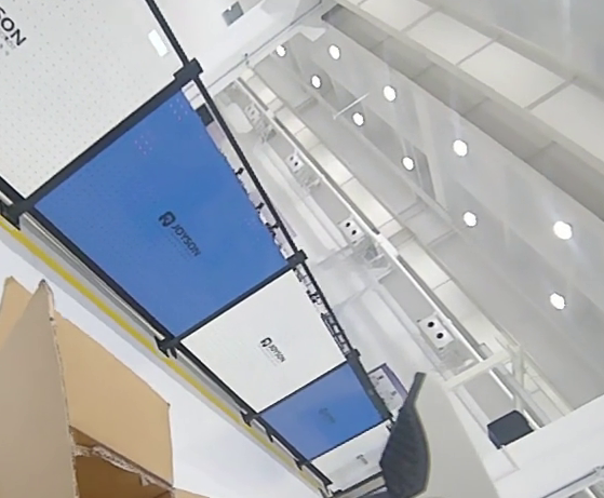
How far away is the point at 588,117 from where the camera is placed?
6.070 meters

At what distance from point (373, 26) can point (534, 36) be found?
219.2cm

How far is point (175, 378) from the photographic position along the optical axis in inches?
132.54

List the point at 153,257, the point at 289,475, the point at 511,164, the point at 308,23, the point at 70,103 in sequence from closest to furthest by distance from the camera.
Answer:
the point at 70,103, the point at 153,257, the point at 289,475, the point at 511,164, the point at 308,23

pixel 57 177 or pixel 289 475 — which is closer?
pixel 57 177

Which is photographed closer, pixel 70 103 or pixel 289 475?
pixel 70 103

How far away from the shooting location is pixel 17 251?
2.344m

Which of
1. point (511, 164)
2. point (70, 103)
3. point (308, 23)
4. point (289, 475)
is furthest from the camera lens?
point (308, 23)

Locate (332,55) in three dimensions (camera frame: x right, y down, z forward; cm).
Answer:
(35.3, -265.8, 816.7)

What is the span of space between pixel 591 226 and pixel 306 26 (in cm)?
447.4

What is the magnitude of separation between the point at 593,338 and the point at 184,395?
565.8 centimetres

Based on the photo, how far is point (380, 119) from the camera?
8059 mm

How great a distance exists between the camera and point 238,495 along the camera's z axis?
314.8 cm

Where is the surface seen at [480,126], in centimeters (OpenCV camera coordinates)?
(198.3, -135.9, 703.2)

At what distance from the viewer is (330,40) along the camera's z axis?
8153mm

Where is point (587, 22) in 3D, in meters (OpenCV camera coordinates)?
(2.543, -2.035, 5.799)

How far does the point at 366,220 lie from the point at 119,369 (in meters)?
7.308

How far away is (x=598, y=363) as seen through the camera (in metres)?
7.128

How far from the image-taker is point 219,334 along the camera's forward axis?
3767mm

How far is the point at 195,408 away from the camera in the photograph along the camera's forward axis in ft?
10.965

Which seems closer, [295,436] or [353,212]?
[295,436]

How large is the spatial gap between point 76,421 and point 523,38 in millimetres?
6800

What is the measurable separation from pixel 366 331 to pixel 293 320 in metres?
3.185
